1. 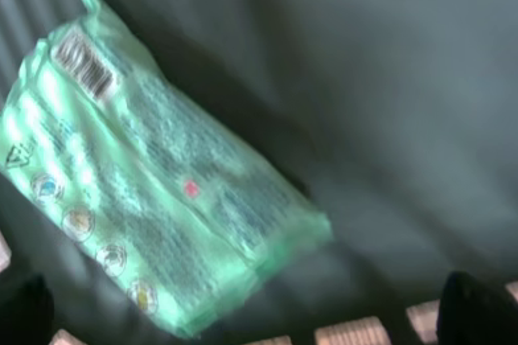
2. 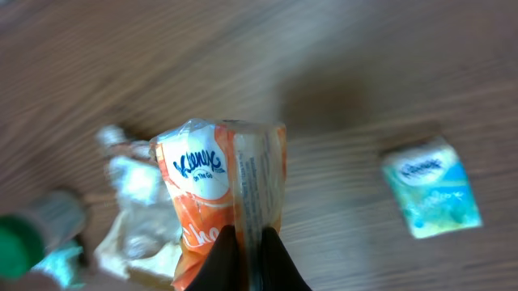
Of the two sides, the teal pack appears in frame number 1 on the left.
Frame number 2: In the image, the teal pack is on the right.
